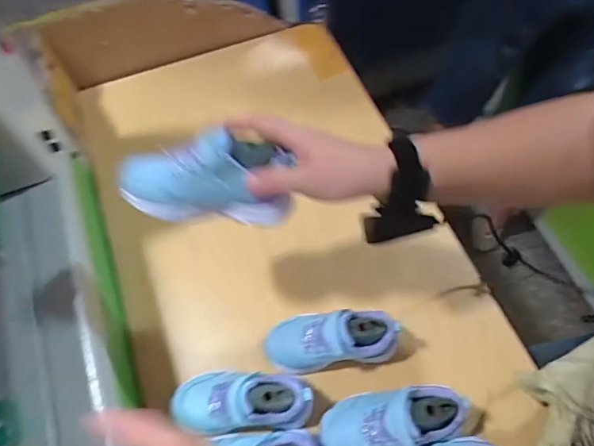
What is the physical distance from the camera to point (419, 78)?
1726 millimetres

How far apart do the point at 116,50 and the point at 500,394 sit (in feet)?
2.749

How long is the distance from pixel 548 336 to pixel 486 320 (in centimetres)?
96.0

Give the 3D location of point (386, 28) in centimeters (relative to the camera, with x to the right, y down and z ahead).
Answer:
(28.3, -61.5, 145.2)

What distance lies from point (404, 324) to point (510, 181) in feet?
0.854

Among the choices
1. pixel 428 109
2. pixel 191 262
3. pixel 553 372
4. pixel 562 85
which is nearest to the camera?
pixel 553 372

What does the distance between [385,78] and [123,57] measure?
104.3cm

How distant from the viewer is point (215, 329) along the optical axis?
0.638m

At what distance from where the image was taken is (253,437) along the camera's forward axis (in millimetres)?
533

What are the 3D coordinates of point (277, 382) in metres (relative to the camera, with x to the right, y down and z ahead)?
(-0.023, 0.184, 0.532)

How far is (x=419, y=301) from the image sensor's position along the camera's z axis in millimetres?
622

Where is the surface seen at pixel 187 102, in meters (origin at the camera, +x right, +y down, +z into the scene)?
(-0.188, -0.207, 0.793)

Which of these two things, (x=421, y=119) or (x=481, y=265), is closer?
(x=481, y=265)

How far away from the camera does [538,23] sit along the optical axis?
84.6 cm

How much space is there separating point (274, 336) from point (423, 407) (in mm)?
195

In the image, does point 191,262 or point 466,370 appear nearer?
point 466,370

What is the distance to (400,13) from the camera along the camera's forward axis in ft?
4.629

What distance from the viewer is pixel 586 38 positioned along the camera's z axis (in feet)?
2.885

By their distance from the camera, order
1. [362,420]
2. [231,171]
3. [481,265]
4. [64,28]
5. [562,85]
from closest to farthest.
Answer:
[231,171] → [362,420] → [64,28] → [562,85] → [481,265]

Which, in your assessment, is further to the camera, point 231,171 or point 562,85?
point 562,85

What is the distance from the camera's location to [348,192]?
0.430 meters

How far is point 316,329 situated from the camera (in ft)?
1.822
